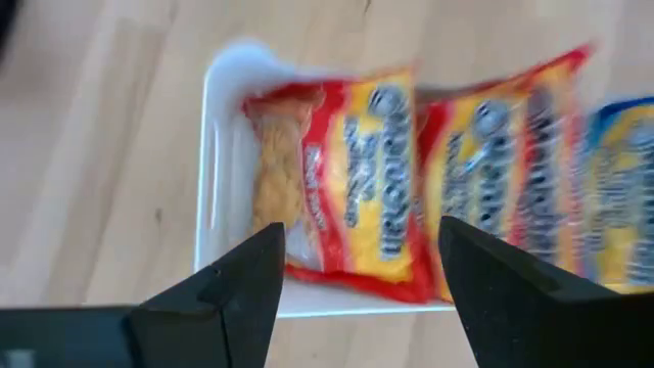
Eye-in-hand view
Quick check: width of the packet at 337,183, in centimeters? About 10.4 cm.
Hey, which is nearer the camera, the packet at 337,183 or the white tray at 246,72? The packet.
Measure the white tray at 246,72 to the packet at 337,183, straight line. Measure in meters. About 0.115 m.
